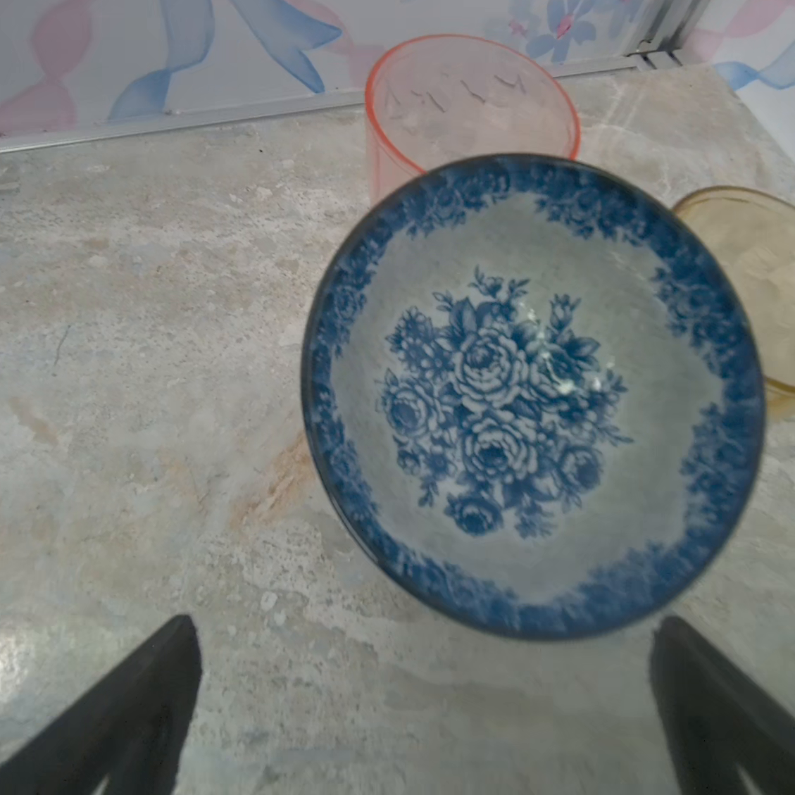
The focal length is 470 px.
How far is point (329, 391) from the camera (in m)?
0.120
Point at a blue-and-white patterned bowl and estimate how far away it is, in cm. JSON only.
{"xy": [535, 379], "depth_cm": 16.3}
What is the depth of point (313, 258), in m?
0.250
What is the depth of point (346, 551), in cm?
19.3
